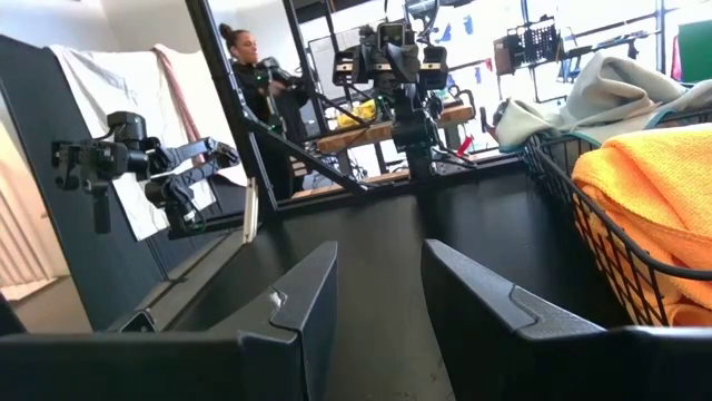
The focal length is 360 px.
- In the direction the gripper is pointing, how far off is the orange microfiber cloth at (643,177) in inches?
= 5.9
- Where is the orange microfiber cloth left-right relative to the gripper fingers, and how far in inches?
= 7.7 to the right
